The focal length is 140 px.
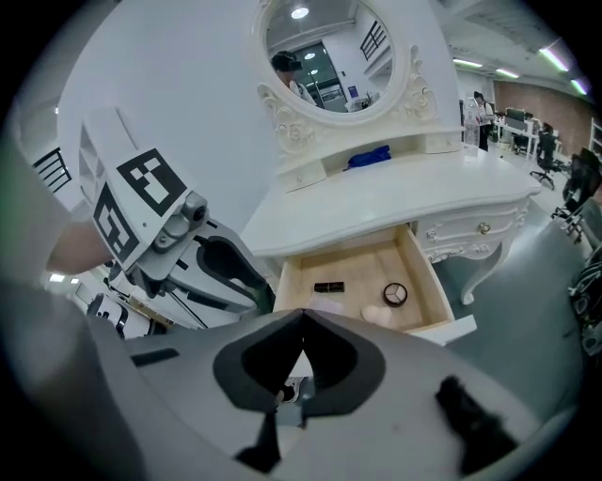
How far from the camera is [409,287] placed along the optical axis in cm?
26.2

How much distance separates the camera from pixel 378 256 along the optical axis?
13.86 inches

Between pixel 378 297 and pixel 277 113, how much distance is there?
683mm

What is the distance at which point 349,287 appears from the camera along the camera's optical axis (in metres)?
0.324

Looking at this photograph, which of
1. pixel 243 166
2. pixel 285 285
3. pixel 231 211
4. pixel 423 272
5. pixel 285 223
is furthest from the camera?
pixel 231 211

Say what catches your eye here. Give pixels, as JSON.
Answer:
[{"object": "oval mirror", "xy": [329, 56]}]

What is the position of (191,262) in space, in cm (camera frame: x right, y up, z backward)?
(-10.7, -2.1, -11.2)

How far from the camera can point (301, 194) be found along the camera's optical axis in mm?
476

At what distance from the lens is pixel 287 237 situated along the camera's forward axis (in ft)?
1.075

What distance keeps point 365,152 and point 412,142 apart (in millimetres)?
202

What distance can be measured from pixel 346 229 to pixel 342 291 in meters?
0.152

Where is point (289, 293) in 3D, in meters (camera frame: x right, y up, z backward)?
(-0.037, -0.129, -0.329)

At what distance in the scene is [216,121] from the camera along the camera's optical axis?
1.515ft

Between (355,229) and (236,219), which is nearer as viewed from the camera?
(355,229)

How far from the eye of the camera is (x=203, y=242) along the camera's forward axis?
13.9 centimetres

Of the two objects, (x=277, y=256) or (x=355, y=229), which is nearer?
(x=355, y=229)

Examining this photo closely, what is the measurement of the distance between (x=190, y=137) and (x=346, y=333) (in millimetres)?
929

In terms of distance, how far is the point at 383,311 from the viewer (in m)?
0.227
